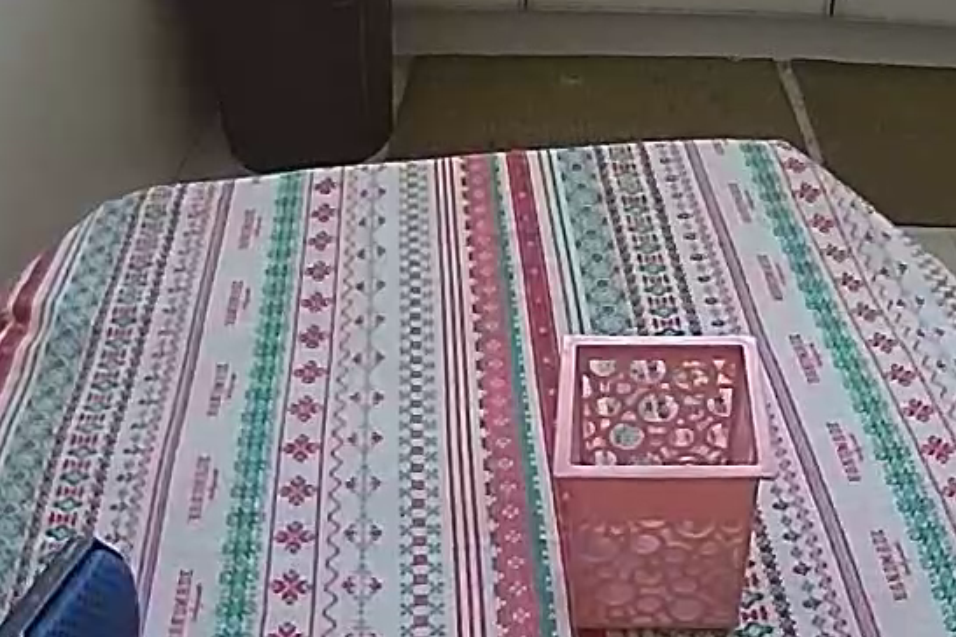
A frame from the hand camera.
Viewed in portrait after an anticlockwise quarter-turn, does the pink perforated holder near x=657, y=478 lie toward the bottom or top?
top
If the image were rotated by two quarter turns, would the pink perforated holder near x=657, y=478 sit on the right or left?
left
